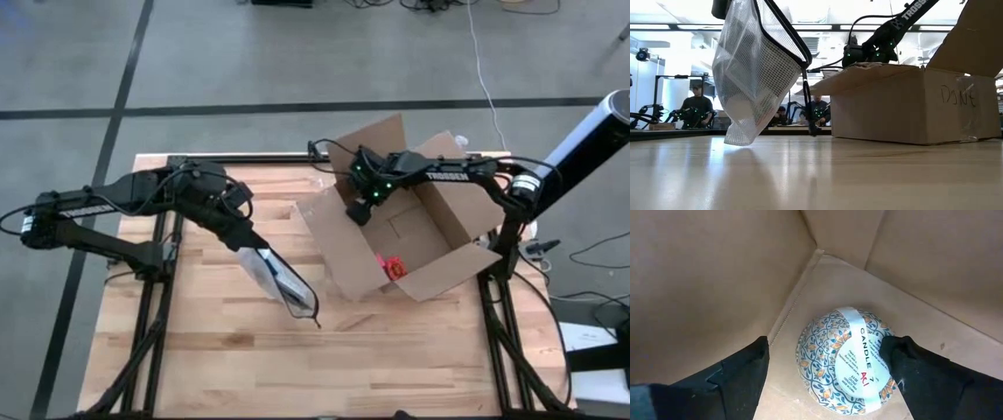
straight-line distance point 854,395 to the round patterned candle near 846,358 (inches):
0.8
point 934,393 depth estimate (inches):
2.7
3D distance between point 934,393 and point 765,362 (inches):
2.9
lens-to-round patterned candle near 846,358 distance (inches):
4.2
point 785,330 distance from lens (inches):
5.6
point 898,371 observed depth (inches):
3.7
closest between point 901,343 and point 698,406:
point 698,406
